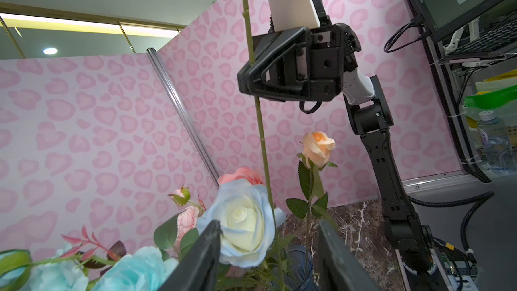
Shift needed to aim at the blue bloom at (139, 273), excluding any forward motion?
10.6 cm left, 8.9 cm down
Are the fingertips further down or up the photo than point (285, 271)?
up
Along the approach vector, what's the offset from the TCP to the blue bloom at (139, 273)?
2.6 cm
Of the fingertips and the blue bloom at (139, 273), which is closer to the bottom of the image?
the blue bloom at (139, 273)
